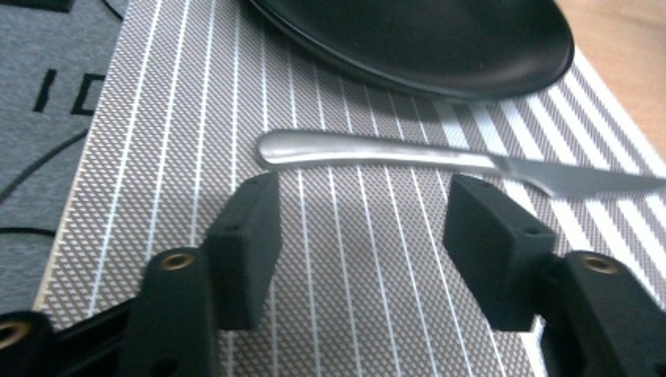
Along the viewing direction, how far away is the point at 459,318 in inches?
5 inches
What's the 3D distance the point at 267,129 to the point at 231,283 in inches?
3 inches
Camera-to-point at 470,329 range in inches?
5 inches
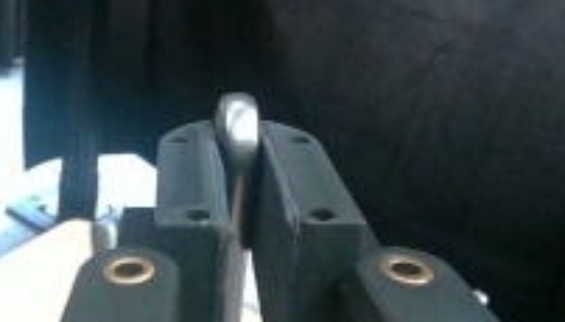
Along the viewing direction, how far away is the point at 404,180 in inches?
55 inches
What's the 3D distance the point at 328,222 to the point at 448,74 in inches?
50 inches
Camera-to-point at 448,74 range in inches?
51 inches
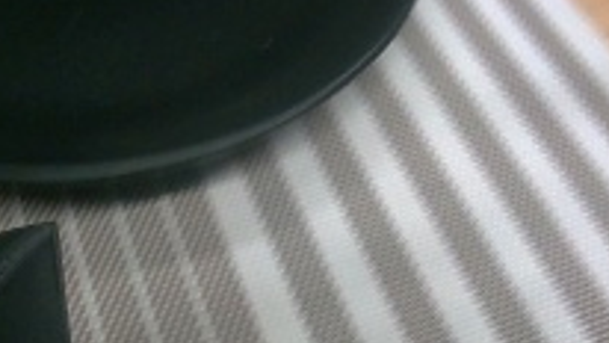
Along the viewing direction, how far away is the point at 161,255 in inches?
7 inches
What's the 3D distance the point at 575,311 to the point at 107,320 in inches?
5 inches
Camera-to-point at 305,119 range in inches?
8 inches
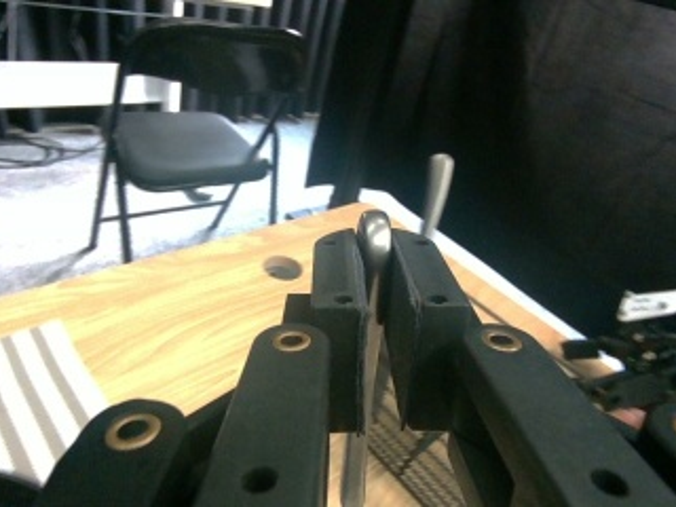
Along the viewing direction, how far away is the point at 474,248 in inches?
63 inches
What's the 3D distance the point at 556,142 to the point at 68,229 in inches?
60 inches
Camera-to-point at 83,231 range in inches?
58 inches
